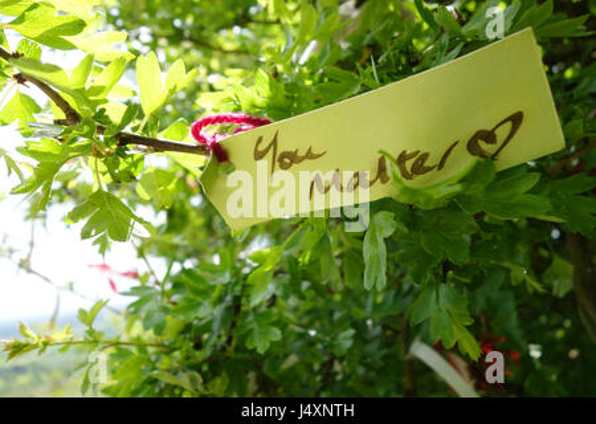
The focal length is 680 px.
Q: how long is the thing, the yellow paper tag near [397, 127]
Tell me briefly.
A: Approximately 12.6 centimeters.
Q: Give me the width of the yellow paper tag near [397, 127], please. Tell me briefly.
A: That'd be about 3.4 centimeters.
